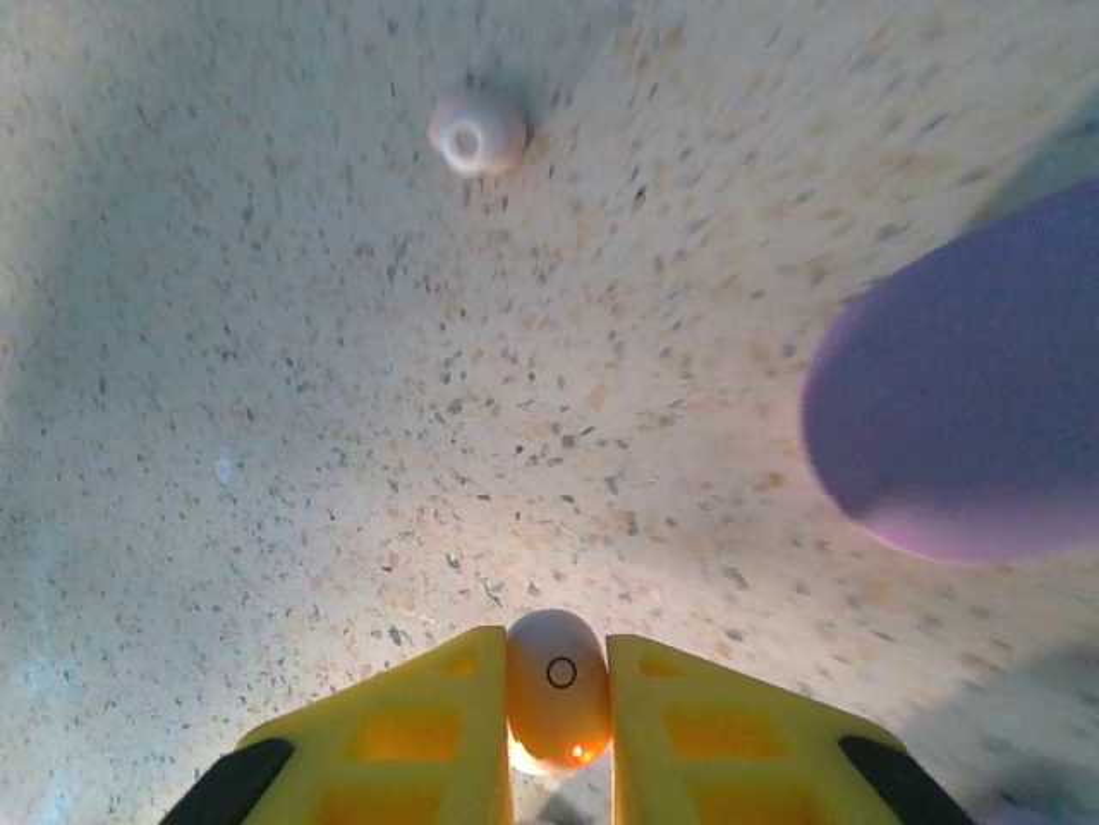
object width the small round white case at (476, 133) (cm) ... 2
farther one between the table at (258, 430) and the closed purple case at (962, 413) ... table
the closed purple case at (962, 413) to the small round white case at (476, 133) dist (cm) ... 9
